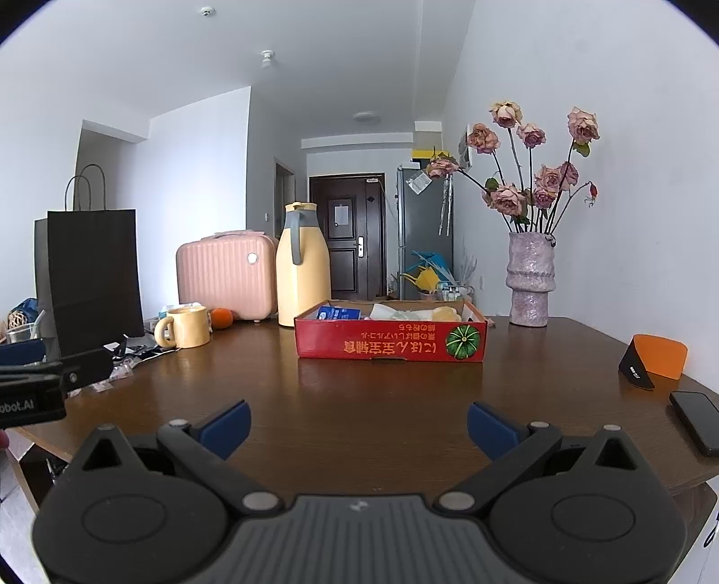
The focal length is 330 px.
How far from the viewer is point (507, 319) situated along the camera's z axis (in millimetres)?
848

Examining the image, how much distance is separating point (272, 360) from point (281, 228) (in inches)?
152.90

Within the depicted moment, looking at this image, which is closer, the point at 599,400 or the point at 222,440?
the point at 222,440

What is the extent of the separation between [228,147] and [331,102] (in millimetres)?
1292

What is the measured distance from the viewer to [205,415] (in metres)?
0.360

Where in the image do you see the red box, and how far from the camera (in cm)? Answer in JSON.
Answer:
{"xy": [390, 342], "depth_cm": 54.0}

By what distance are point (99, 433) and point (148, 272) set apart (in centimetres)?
379.4

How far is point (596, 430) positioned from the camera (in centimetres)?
28.7

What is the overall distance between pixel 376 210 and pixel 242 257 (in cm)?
430.4

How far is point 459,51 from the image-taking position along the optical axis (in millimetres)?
1869

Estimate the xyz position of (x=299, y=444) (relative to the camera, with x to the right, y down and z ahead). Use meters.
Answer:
(-0.061, 0.118, 0.310)

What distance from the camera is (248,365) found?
1.757 feet

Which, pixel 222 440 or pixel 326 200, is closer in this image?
pixel 222 440

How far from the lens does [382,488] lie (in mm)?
244

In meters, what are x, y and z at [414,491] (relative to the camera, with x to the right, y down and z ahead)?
(0.042, 0.132, 0.239)

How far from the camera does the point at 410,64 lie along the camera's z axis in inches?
88.74

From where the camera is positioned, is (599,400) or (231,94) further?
(231,94)

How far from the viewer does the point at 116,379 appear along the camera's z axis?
17.58 inches
